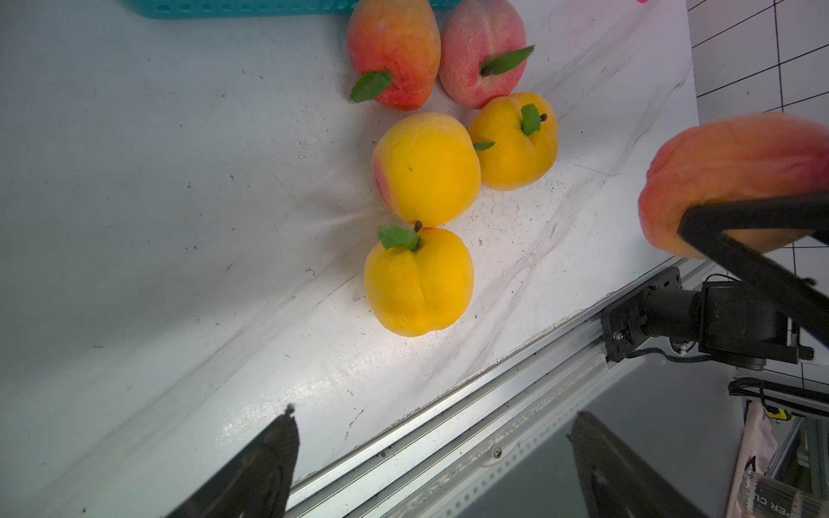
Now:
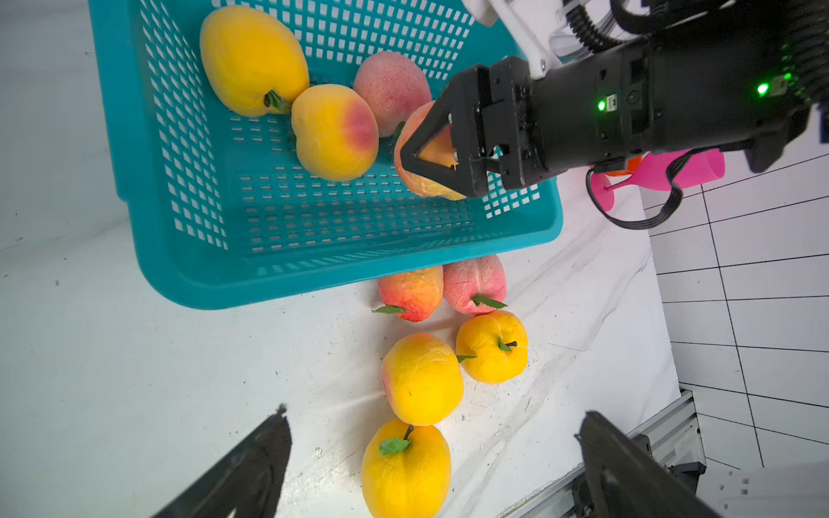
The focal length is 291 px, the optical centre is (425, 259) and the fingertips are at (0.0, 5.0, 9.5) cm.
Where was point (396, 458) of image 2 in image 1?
[403, 254]
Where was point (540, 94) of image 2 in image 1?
out of view
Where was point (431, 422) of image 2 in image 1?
[444, 220]
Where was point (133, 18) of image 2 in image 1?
out of view
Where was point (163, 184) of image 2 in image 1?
out of view
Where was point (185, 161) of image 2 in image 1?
out of view
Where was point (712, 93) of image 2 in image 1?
out of view
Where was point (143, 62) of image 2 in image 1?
out of view
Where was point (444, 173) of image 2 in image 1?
out of view
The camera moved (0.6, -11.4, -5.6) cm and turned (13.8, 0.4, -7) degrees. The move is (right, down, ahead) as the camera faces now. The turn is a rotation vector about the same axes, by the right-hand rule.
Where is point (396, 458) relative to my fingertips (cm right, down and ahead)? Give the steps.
Same point in image 1: (403, 254)
Lens distortion: small, but non-square pixels can throw off triangulation
Depth by eye ≈ 24.1 cm
Right of the camera ≈ -2.4 cm
Down from the camera ≈ 15.5 cm
From the fingertips = (right, down, depth) - fingertips = (-2.4, 15.5, 24.1) - (0.0, 5.0, 9.5) = (-2.4, 10.5, 14.6) cm
Between the fingers? no
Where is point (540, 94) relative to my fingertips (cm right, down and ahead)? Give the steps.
Same point in image 1: out of view, so can't triangulate
Depth by eye ≈ 16.6 cm
Right of the camera ≈ 6.6 cm
Down from the camera ≈ -8.8 cm
From the fingertips = (right, down, depth) - fingertips = (6.6, -8.8, 16.6) - (0.0, 5.0, 9.5) = (6.6, -13.8, 7.1) cm
Between the fingers? no
